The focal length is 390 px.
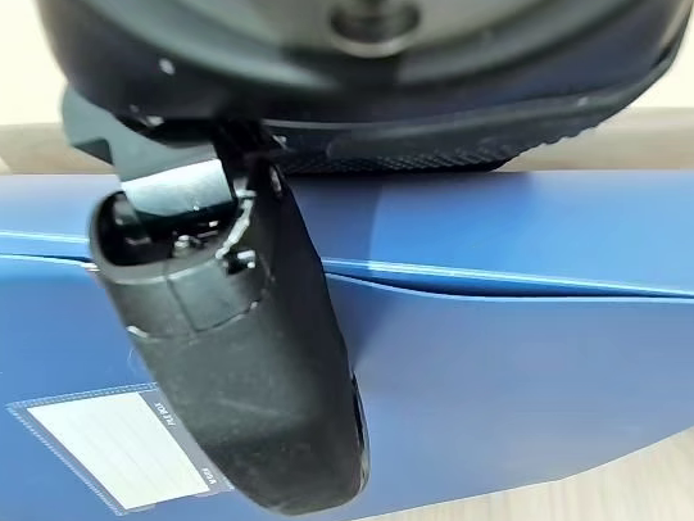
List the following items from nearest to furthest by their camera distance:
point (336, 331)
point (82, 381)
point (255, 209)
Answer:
point (255, 209) < point (336, 331) < point (82, 381)

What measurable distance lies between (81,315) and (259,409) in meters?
0.055

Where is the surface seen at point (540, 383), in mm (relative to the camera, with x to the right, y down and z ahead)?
(51, 32, 99)

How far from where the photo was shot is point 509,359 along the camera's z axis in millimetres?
91

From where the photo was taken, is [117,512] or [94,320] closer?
[94,320]

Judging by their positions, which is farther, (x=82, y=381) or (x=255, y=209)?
(x=82, y=381)

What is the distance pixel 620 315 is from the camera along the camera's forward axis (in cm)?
7.7

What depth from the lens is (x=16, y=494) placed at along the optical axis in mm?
140

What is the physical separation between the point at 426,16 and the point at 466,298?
0.160 ft

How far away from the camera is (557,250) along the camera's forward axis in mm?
79

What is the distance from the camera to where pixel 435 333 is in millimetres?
85

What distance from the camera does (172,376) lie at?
0.180 feet

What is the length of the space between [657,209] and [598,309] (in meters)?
0.032

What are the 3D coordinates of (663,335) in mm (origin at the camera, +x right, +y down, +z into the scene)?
(69, 16, 83)

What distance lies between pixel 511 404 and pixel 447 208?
6.1 cm

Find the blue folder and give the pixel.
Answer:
(518,347)

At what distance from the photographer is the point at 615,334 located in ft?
0.269

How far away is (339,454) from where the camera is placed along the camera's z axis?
0.240 ft
